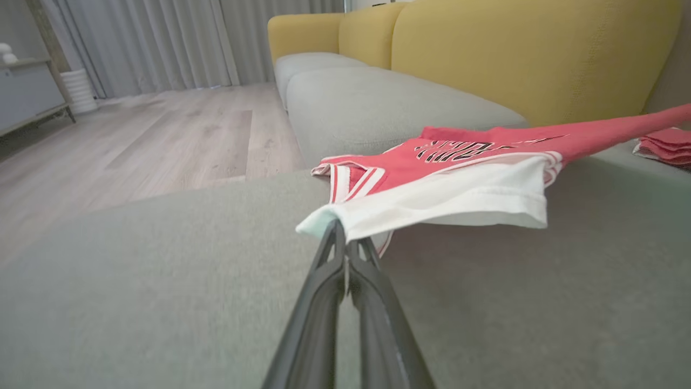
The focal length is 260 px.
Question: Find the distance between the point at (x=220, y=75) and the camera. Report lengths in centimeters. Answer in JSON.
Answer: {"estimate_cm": 307.6}

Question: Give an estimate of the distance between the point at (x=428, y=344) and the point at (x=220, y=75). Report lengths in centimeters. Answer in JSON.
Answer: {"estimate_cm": 366.5}

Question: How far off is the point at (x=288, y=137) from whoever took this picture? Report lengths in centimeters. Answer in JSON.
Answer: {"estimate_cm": 158.0}

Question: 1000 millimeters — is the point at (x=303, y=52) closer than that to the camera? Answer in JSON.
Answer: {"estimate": false}

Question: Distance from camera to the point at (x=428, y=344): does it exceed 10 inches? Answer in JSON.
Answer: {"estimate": false}

